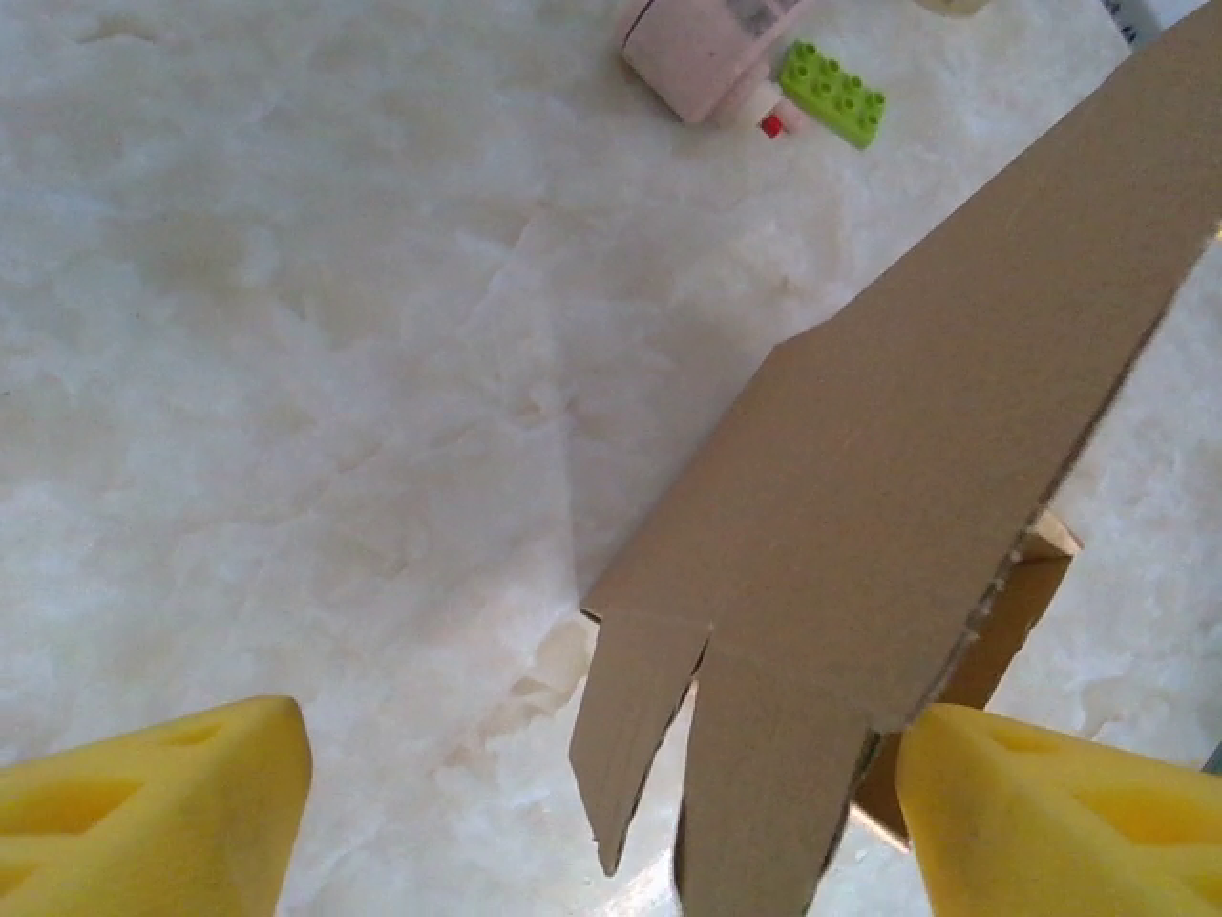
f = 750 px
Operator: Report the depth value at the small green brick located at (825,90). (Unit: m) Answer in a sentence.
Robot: The depth of the small green brick located at (825,90) is 0.407 meters.
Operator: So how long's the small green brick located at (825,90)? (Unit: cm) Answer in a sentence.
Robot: Measured end to end, the small green brick located at (825,90) is approximately 6.4 centimeters.
